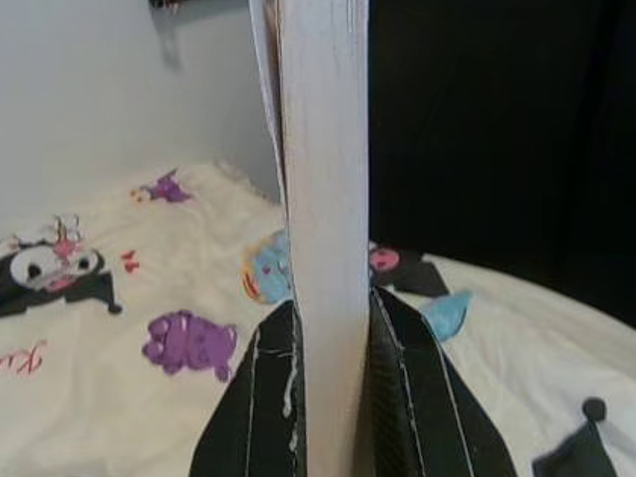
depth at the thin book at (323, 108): 9 centimeters
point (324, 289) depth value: 9 centimeters
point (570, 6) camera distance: 102 centimeters
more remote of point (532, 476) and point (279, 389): Point (532, 476)
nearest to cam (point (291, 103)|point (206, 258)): Point (291, 103)
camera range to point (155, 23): 93 centimeters
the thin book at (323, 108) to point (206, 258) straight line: 78 centimeters
